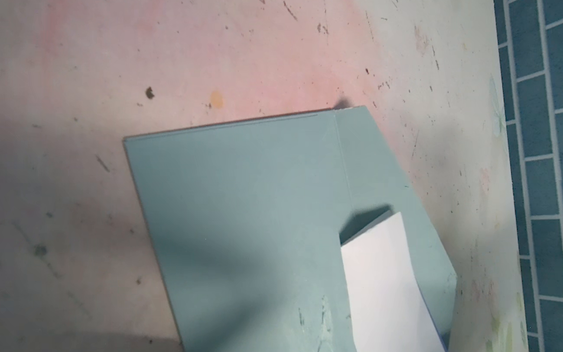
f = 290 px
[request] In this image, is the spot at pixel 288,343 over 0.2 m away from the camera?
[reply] no
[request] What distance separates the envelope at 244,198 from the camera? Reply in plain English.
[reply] Its depth is about 0.117 m.
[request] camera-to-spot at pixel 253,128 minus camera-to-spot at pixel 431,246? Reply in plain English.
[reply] Depth difference is -0.093 m.
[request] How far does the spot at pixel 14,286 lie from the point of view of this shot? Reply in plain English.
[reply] 0.066 m.
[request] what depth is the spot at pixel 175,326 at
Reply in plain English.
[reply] Around 0.091 m.
